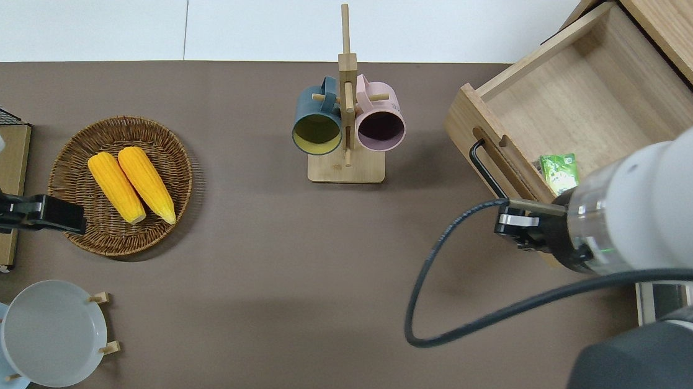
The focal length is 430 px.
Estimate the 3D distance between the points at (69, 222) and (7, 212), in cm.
5.4
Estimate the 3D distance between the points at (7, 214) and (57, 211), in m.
0.041
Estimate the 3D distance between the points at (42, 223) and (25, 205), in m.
0.040
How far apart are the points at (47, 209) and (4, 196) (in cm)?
3.6
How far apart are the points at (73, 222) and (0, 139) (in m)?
0.134
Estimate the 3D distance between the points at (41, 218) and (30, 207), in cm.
1.6
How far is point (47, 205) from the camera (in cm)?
43.6
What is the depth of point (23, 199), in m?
0.442
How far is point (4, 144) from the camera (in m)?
0.365
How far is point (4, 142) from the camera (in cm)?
36.4
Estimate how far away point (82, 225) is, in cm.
51.4
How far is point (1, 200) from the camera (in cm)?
41.7
